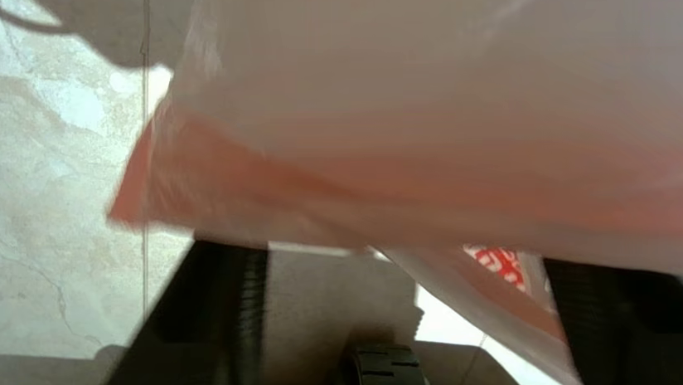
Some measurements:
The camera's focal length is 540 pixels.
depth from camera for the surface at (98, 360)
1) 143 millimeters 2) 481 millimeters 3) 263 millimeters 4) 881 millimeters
2
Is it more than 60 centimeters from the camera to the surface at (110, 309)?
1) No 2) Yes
1
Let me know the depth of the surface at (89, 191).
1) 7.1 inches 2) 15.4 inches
2
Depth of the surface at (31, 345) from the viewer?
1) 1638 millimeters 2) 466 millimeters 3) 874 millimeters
2
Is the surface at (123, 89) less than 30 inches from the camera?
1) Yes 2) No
1
